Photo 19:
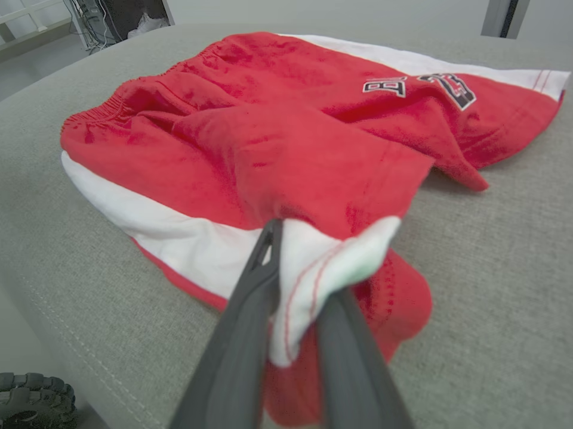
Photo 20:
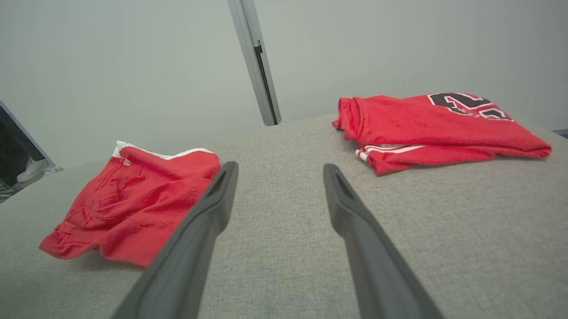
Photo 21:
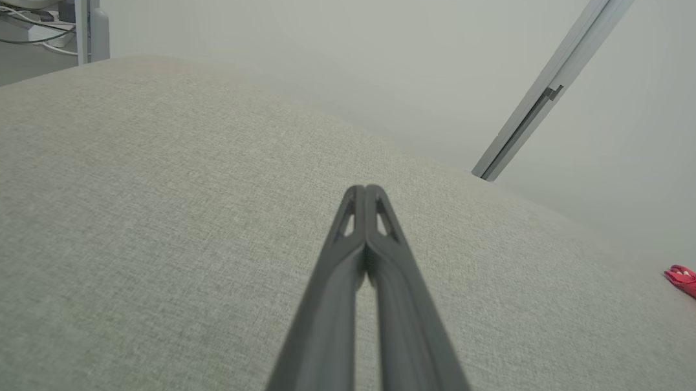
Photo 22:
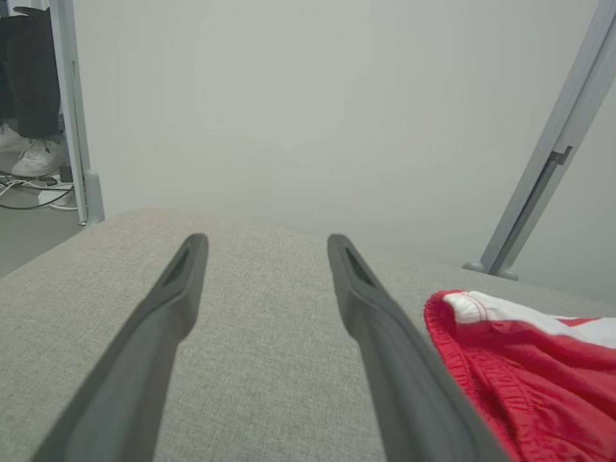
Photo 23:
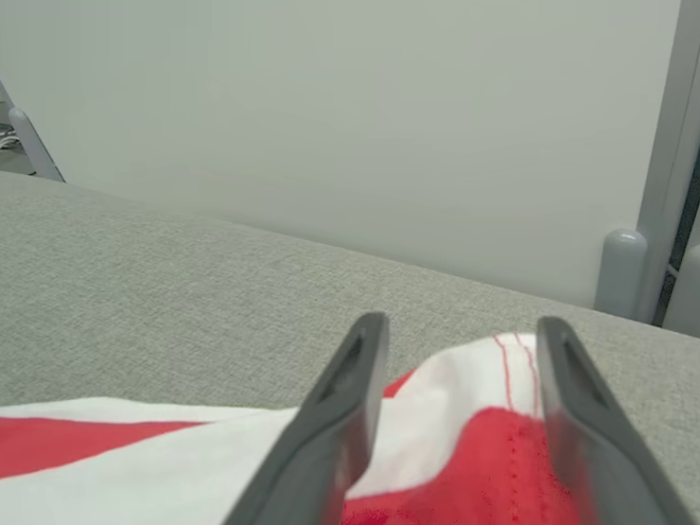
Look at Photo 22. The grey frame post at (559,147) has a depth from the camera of 59.1 cm.
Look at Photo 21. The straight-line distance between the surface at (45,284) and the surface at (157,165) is 11.1 cm.
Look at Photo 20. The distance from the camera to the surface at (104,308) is 18.4 cm.
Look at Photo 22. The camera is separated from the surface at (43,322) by 22.5 cm.
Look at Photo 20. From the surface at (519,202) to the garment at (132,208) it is 36.4 cm.
